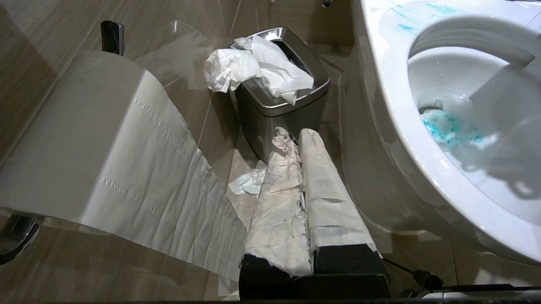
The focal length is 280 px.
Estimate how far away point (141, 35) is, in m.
0.292
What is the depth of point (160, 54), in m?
0.337
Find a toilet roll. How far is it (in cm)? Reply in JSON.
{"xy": [85, 139], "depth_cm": 13.2}
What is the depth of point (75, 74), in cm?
14.4
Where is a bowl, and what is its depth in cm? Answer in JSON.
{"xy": [397, 126], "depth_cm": 35.8}
